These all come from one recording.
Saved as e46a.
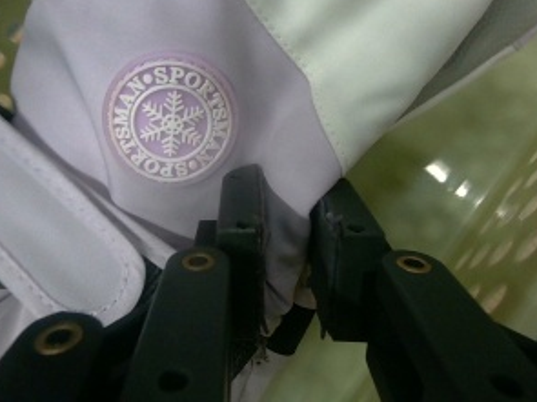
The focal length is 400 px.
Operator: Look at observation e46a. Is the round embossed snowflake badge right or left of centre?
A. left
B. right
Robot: A.
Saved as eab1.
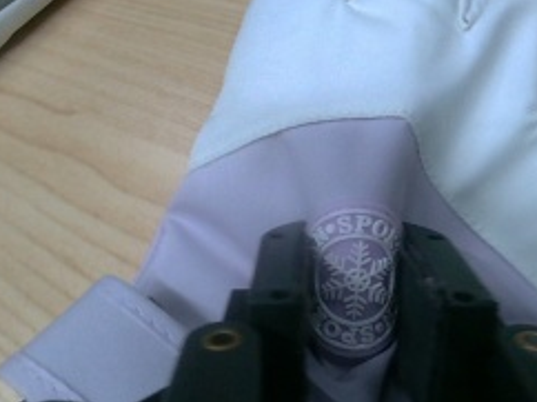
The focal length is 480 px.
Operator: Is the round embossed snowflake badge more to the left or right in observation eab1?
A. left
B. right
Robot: B.
